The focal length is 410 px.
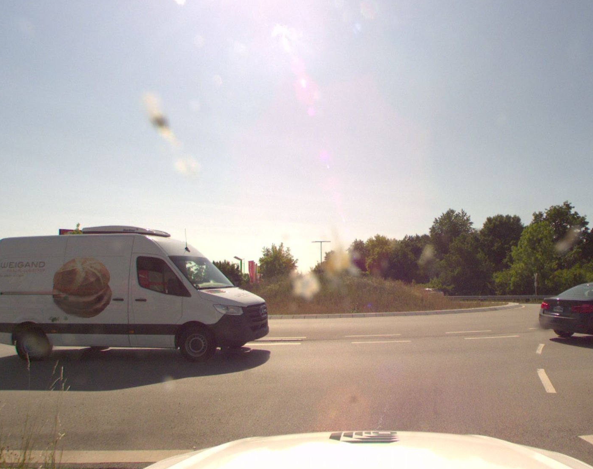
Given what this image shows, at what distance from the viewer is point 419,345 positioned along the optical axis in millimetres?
8851

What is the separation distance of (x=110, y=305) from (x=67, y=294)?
101 centimetres

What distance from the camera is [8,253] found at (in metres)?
9.77

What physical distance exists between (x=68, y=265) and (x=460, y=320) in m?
12.1

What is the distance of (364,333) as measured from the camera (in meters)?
11.7

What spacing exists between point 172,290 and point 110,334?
156cm

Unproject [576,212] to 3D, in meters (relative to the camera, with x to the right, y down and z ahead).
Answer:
(43.09, -3.54, 58.44)

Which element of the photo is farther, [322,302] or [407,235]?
[407,235]

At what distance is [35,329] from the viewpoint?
922cm

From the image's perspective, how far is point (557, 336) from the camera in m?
9.55

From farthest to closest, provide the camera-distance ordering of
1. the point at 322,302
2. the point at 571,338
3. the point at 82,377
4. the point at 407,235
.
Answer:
the point at 407,235, the point at 322,302, the point at 571,338, the point at 82,377

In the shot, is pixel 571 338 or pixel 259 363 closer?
pixel 259 363

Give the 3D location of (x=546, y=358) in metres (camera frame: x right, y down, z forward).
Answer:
(4.63, 2.24, 6.86)

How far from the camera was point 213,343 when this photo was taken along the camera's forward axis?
8.22m

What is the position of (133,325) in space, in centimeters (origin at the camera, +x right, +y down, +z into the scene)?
(-312, 179, 858)

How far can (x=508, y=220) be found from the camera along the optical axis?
210 feet

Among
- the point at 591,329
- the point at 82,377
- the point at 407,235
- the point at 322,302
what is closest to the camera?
the point at 82,377

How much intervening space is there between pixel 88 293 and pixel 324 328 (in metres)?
6.75

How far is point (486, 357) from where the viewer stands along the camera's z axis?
729 centimetres

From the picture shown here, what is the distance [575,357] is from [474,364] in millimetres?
2053

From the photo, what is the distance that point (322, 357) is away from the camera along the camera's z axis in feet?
26.0

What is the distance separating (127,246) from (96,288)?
3.47 ft

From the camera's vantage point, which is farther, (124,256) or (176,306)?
(124,256)
